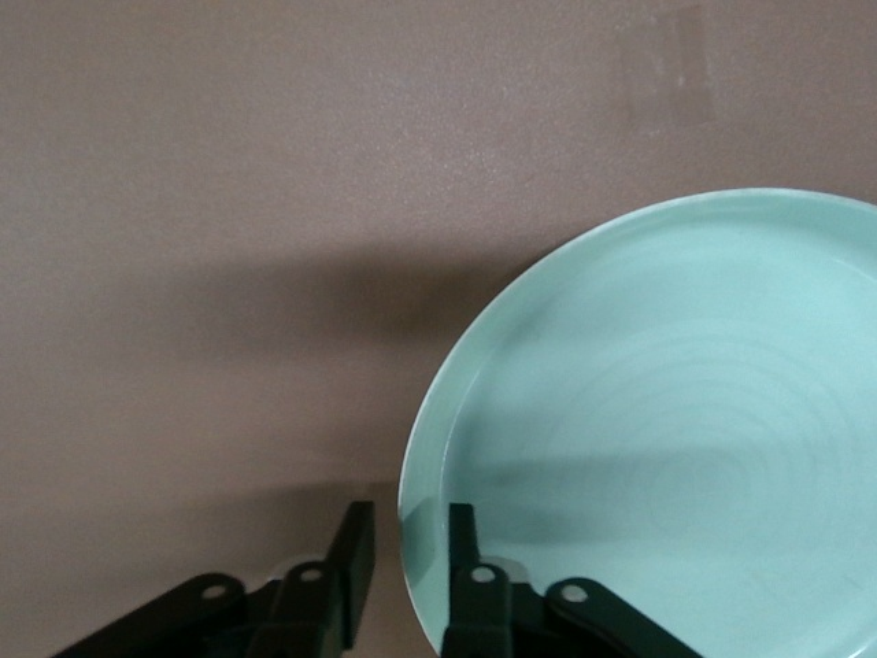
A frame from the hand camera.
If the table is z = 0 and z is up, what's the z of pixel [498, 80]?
Relative to the table, the height of pixel [498, 80] is 0 millimetres.
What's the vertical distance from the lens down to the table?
The camera is 155 millimetres above the table.
